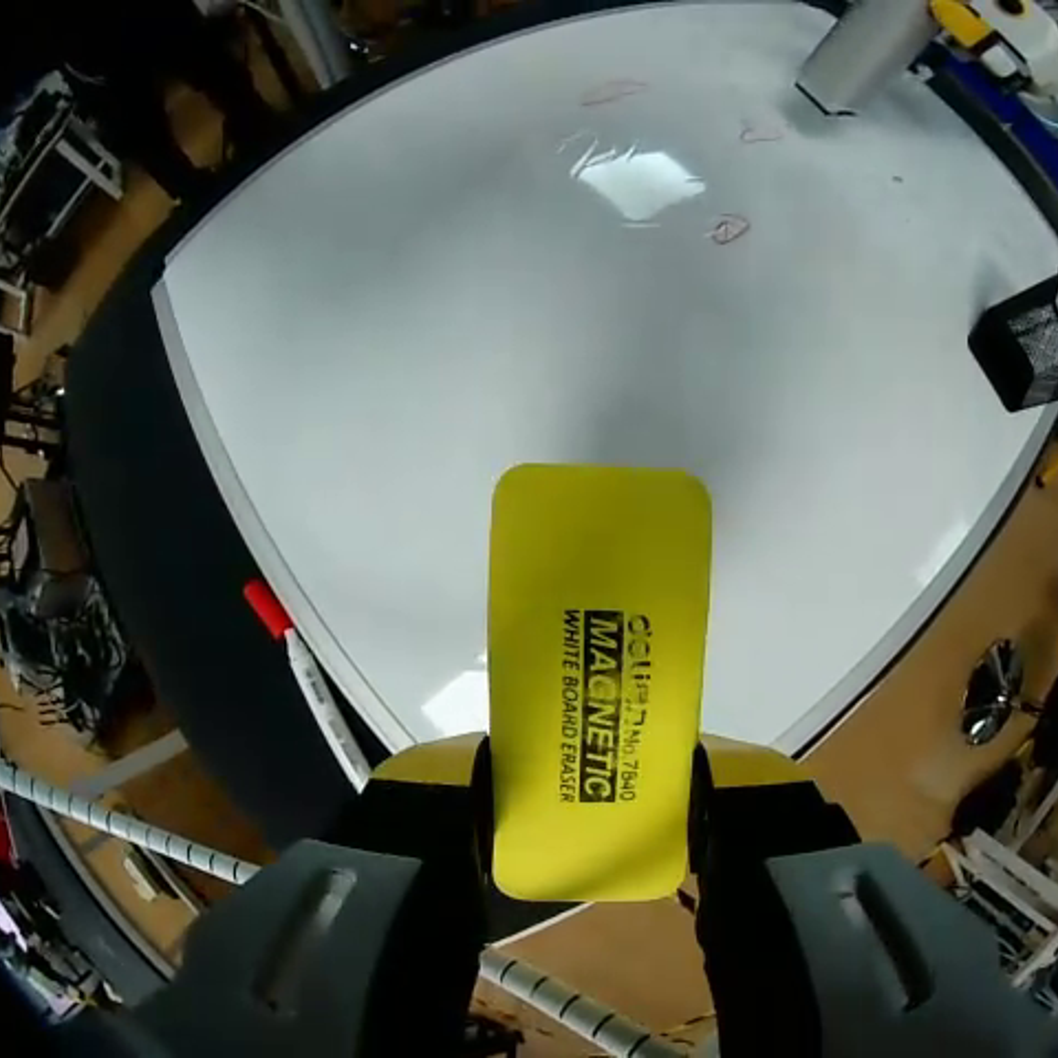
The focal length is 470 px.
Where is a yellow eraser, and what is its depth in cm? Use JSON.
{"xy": [602, 549], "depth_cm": 9.2}
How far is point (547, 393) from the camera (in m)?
0.232
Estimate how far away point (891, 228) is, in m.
0.243
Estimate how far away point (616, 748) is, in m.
0.085
